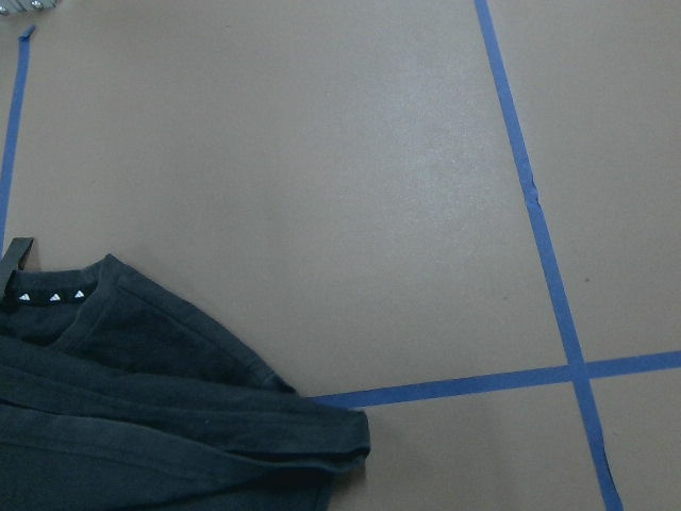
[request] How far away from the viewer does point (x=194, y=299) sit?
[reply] 34.5 centimetres
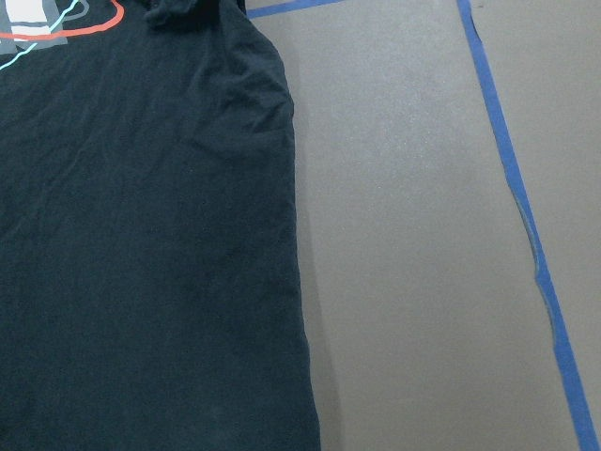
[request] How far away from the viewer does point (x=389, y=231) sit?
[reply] 29.0 centimetres
